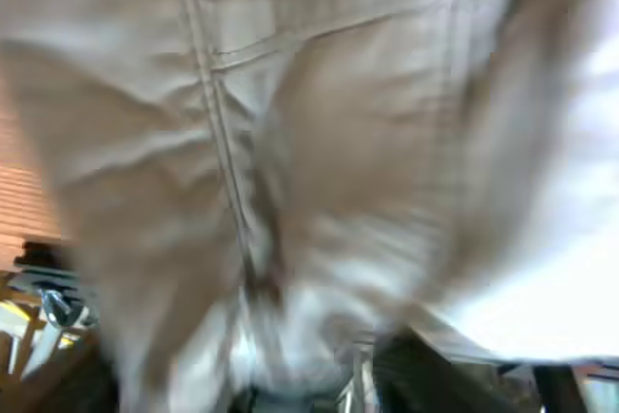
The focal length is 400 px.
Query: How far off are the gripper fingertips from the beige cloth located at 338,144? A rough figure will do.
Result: 4 in, roughly.
